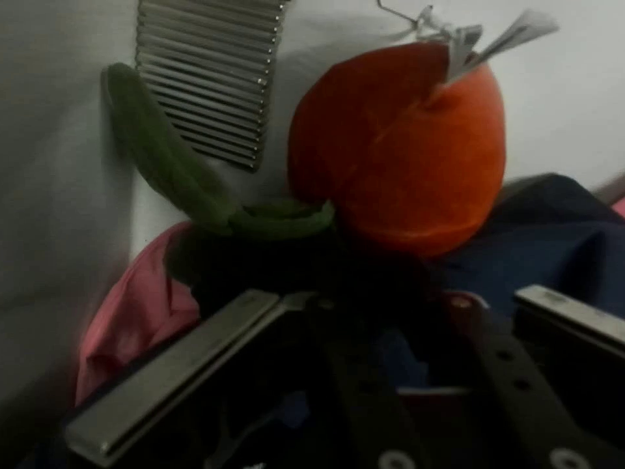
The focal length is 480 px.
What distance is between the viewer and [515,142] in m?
0.198

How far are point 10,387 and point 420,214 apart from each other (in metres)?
0.163

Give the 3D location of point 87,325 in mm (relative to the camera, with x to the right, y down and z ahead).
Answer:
(-111, 45, 230)

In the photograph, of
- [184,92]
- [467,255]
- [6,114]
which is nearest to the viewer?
[6,114]

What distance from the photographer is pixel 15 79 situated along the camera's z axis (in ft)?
0.445

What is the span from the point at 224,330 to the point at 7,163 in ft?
0.297

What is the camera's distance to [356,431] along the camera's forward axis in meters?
0.076

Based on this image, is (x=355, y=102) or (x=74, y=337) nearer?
(x=355, y=102)

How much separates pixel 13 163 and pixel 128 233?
0.106 meters

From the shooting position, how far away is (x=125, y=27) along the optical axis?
0.189m

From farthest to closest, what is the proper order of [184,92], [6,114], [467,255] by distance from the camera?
[184,92] → [467,255] → [6,114]

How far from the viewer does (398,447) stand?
0.072 metres

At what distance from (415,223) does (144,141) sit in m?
0.102

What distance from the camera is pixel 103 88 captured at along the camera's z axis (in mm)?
187

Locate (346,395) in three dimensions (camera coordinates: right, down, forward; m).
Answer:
(0.006, 0.028, 0.085)

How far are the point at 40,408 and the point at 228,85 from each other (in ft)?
0.528

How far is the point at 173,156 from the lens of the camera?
17.2cm

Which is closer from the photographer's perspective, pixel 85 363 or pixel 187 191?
pixel 187 191

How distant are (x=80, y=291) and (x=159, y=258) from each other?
0.041 meters

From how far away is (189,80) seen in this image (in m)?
0.198

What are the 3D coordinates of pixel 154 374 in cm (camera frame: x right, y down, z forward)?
(-3.3, 2.9, 9.7)

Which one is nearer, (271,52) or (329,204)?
(329,204)

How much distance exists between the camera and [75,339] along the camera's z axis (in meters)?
0.221
